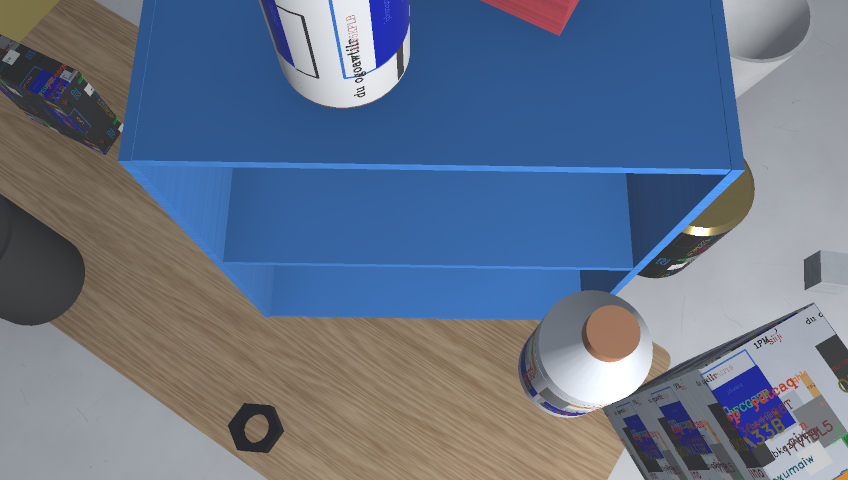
the box located at (56,96) range from camera: 20.2 in
proximity winner the bottle located at (585,354) vs the nut located at (242,420): the bottle
the cube located at (826,272) distance from lens: 21.3 in
